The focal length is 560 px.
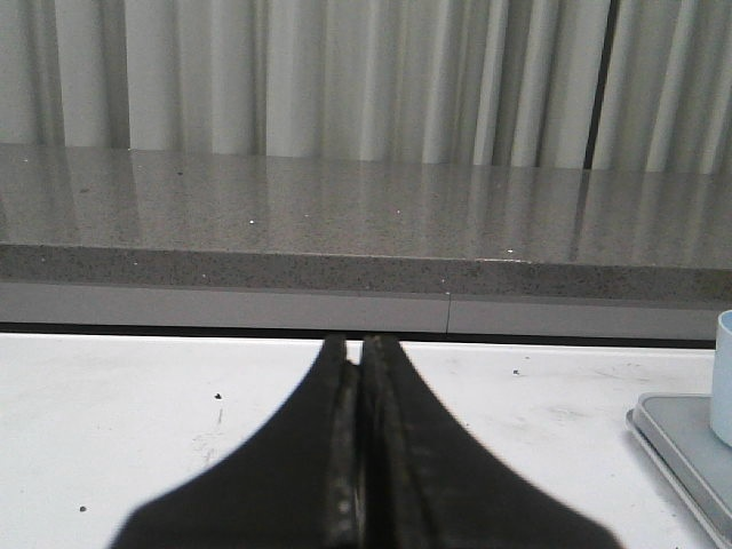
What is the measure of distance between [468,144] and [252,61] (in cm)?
42.9

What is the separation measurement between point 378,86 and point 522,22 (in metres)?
0.275

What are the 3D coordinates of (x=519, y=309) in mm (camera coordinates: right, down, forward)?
(164, 65, 601)

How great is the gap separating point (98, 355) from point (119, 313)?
5.5 centimetres

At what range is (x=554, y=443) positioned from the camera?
446 millimetres

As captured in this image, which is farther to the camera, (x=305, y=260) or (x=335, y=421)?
(x=305, y=260)

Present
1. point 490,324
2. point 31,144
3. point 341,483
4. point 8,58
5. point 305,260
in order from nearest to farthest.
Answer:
1. point 341,483
2. point 305,260
3. point 490,324
4. point 8,58
5. point 31,144

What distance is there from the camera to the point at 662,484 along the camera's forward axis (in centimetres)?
40.4

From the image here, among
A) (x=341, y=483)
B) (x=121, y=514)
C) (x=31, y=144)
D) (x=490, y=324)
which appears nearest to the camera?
(x=341, y=483)

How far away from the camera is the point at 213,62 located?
101.9 centimetres

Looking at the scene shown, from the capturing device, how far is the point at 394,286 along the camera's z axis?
22.92 inches

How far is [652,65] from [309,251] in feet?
2.752

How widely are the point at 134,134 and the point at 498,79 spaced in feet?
2.234

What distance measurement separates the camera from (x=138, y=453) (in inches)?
16.19

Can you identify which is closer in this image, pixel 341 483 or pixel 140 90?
pixel 341 483

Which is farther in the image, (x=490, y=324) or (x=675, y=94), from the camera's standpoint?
(x=675, y=94)

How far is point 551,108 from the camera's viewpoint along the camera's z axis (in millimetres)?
1048

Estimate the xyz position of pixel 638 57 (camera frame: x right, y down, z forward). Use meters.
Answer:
(0.506, -0.356, 1.053)

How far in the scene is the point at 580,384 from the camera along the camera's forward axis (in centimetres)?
53.2

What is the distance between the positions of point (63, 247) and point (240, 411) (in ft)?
0.834

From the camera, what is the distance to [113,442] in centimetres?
42.2

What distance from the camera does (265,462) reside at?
0.071 meters

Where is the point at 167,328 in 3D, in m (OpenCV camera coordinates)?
(-0.211, 0.084, 0.596)
